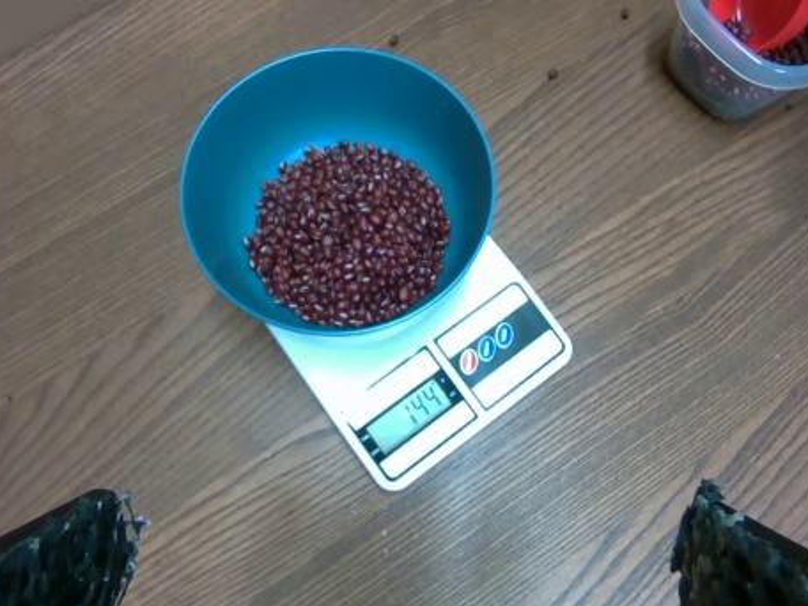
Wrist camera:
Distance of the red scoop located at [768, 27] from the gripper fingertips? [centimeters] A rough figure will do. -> 44 centimeters
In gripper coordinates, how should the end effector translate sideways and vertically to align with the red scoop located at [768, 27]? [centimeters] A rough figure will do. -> Right: 24 centimeters, then up: 8 centimeters
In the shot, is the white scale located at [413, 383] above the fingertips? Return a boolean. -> True
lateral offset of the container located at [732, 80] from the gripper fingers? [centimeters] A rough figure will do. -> Right: 22 centimeters
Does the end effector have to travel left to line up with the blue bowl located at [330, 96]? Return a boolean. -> True
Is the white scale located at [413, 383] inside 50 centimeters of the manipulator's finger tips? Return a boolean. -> True
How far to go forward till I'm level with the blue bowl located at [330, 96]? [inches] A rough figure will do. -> 12 inches
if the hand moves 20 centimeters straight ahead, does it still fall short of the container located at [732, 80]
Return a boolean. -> True
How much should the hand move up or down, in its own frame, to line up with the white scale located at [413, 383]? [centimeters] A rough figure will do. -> Down: 12 centimeters
